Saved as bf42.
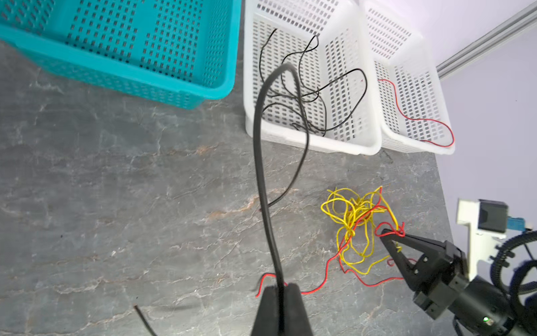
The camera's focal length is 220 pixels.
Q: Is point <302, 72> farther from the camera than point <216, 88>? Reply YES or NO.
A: YES
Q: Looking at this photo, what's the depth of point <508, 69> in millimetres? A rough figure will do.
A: Looks like 593 mm.
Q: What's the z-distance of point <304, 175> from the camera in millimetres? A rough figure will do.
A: 442 mm or so.
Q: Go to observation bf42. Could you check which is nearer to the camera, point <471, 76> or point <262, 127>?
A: Point <262, 127>, I think.
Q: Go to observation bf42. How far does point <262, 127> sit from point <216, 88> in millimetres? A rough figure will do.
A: 74 mm
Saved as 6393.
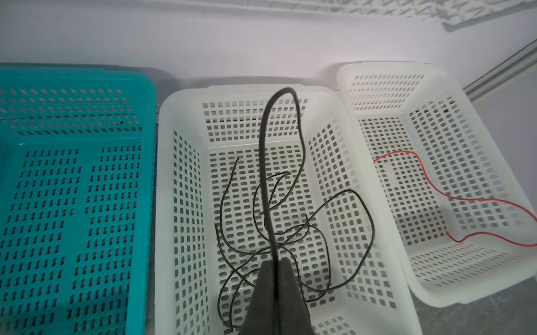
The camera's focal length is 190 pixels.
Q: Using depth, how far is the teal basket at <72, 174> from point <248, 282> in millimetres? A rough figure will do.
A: It comes to 363 mm.
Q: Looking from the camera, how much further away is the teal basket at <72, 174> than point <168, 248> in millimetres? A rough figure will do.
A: 91 mm.
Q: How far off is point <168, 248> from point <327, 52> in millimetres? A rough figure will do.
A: Somewhere around 351 mm.
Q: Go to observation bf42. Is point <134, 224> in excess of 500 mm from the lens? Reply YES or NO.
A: NO
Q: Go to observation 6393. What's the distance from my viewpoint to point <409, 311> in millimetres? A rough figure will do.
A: Looks like 206 mm.
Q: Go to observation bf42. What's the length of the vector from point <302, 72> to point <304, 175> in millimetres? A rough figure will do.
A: It comes to 221 mm.
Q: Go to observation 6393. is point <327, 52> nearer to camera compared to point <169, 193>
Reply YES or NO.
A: NO
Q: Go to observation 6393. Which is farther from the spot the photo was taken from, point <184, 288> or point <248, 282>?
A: point <184, 288>
